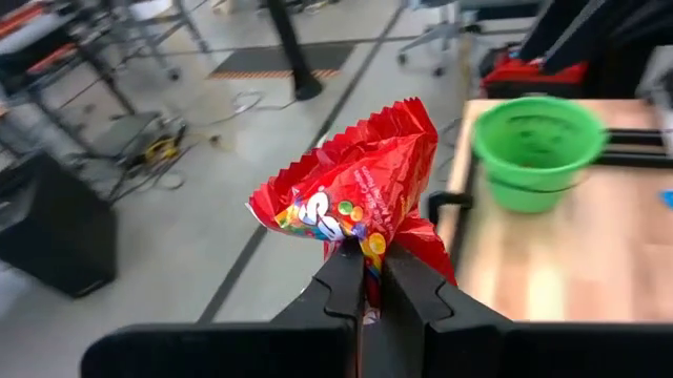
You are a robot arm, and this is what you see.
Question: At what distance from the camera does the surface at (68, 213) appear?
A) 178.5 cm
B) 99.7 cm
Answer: A

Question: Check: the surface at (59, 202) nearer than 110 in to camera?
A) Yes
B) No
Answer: A

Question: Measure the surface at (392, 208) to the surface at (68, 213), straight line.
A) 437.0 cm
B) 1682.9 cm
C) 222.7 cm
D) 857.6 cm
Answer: C

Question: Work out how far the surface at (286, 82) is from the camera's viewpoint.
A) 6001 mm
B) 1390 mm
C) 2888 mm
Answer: C

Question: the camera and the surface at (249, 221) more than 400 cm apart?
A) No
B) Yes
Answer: A

